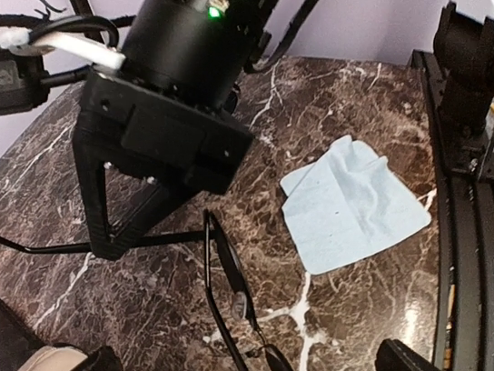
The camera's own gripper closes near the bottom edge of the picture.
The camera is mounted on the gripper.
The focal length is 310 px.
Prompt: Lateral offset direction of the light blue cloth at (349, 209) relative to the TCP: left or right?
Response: right

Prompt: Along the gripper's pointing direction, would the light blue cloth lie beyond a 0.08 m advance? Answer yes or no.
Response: Yes

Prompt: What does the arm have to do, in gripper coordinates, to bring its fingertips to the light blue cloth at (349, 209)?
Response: 0.094 m right, 0.035 m down and 0.189 m forward

